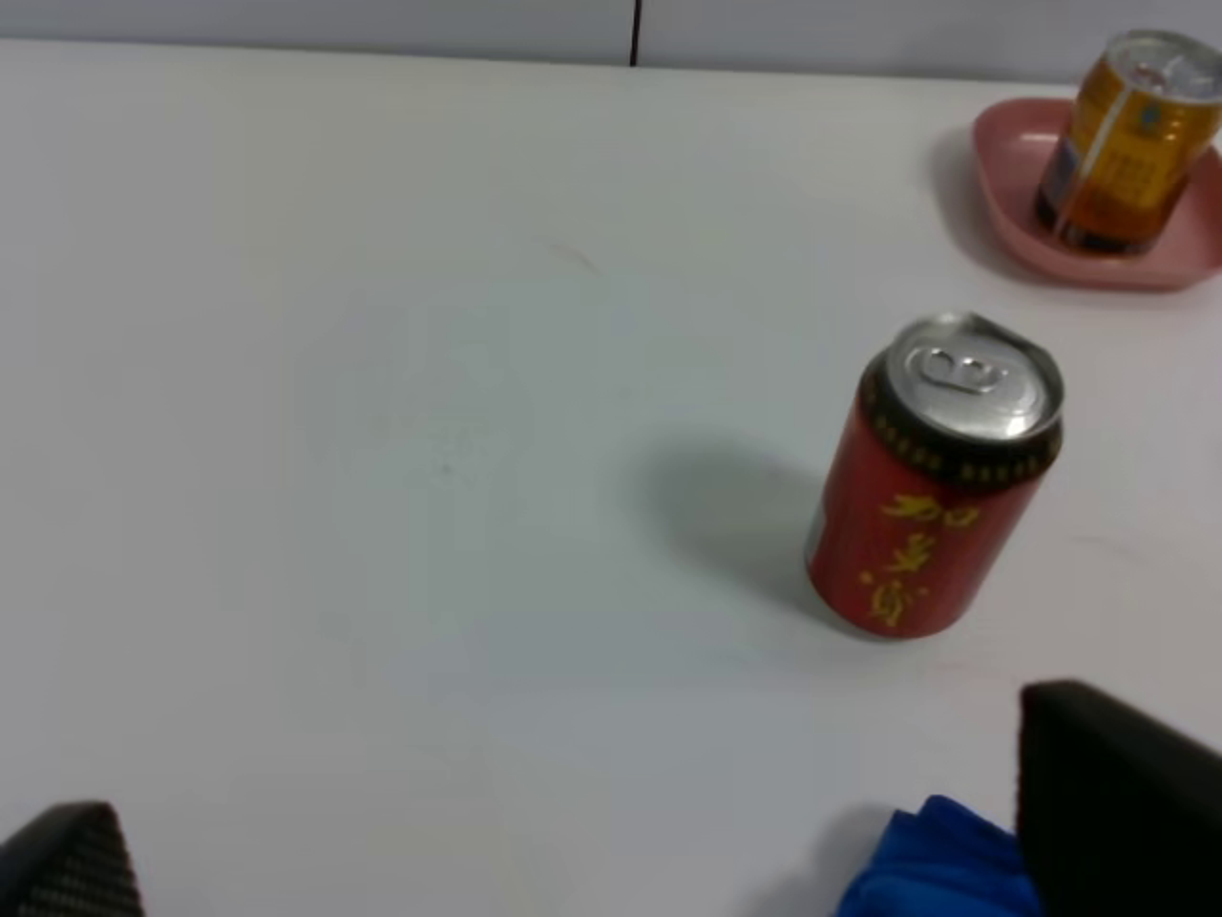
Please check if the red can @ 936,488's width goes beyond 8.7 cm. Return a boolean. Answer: false
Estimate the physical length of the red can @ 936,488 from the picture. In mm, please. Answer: Estimated 126 mm.
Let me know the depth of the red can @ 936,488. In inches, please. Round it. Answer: The camera is 15 in from the red can @ 936,488.
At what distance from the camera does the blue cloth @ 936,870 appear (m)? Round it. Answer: 0.37 m from the camera.
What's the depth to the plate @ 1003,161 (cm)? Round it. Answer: 66 cm from the camera.
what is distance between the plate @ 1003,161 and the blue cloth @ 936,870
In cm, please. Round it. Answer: Looks like 43 cm.
